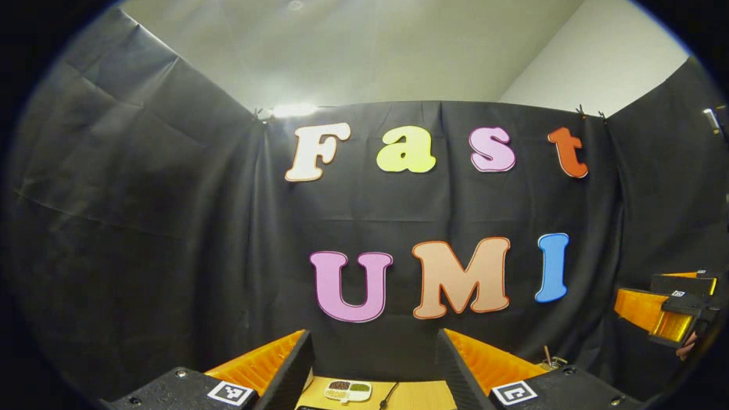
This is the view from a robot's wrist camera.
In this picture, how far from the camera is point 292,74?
Around 1.85 m.
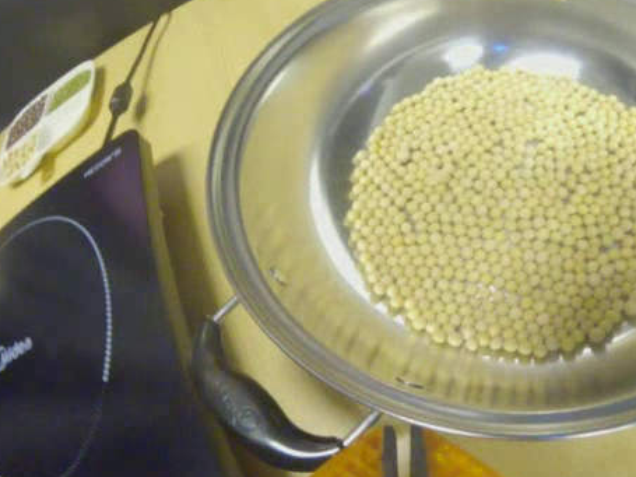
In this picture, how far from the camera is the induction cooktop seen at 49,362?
Around 0.21 m.
